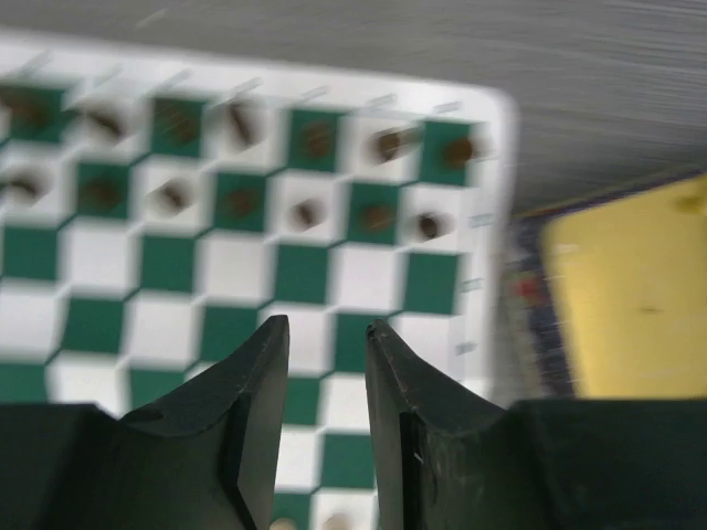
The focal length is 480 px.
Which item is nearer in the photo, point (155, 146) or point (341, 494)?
point (155, 146)

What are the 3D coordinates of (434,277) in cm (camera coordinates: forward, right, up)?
(27.7, 4.6, -0.7)

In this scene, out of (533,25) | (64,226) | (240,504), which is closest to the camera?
(240,504)

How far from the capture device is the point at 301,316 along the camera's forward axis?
0.27 meters

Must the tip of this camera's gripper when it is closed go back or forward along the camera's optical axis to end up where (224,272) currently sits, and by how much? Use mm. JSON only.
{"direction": "forward", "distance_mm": 114}

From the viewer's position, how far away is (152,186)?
0.26 m

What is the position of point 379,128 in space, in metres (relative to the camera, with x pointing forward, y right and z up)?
(0.268, 0.014, 0.076)

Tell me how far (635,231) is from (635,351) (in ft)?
0.24

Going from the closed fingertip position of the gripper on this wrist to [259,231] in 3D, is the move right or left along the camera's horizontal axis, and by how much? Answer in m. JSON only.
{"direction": "left", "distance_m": 0.043}

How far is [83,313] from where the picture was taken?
0.26 m

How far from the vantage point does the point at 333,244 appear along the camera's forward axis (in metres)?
0.27

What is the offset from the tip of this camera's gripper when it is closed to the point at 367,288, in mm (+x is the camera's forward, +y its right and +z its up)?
(124, 17, 6)

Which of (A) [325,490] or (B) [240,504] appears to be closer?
(B) [240,504]

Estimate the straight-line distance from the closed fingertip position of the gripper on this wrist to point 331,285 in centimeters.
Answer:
12.2

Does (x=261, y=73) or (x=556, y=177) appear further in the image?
(x=556, y=177)

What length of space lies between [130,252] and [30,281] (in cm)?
5.6

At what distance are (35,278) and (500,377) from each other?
0.884 ft

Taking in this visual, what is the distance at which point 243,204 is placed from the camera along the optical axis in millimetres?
262

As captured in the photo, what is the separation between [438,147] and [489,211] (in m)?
0.05

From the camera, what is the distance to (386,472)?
0.09 meters

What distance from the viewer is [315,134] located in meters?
0.26

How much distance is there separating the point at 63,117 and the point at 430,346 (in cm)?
23.8

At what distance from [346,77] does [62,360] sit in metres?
0.22

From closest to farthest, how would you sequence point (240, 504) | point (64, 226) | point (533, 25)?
point (240, 504) < point (64, 226) < point (533, 25)

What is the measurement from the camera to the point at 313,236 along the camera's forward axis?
0.27m

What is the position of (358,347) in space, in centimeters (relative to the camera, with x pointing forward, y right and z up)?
(27.4, 0.3, -4.7)

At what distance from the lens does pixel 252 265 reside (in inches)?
10.42
